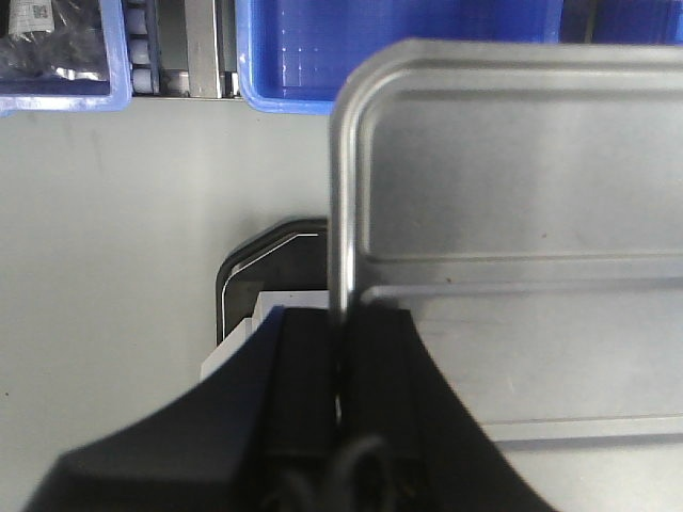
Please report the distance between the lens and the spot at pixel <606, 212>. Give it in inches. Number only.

5.2

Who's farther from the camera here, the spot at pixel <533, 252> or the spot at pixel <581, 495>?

spot at pixel <581, 495>

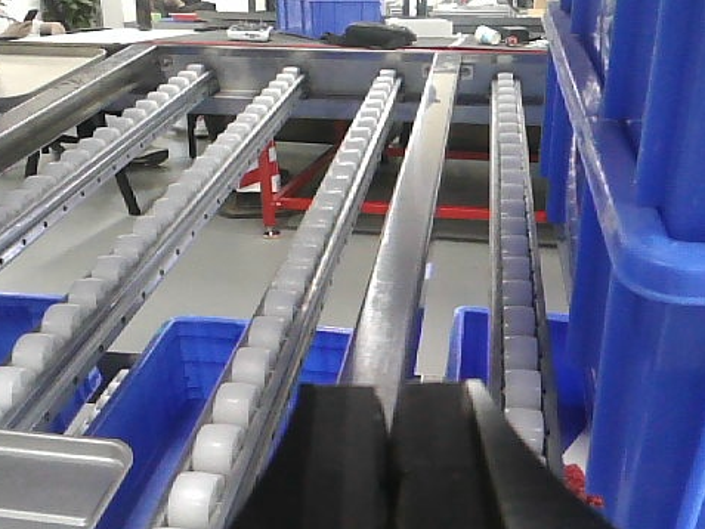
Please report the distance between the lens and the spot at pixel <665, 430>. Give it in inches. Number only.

11.1

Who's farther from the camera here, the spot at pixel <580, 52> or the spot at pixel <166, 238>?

spot at pixel <166, 238>

